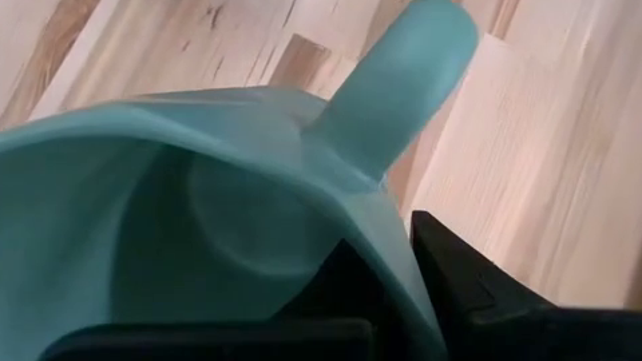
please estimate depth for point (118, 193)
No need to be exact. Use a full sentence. Point (118, 193) sits 11 centimeters from the camera.
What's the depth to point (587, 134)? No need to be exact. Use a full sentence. Point (587, 134) appears at a camera distance of 22 centimeters.
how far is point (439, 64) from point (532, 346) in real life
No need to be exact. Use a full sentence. In the real scene, point (532, 346) and point (439, 64) are separated by 4 centimeters, point to point.
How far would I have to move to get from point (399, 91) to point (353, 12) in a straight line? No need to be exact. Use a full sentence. Measured point to point, point (399, 91) and point (353, 12) are 17 centimeters apart.
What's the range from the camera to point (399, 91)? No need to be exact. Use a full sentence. From the lens, point (399, 91) is about 6 centimeters away.
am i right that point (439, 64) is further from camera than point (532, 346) yes
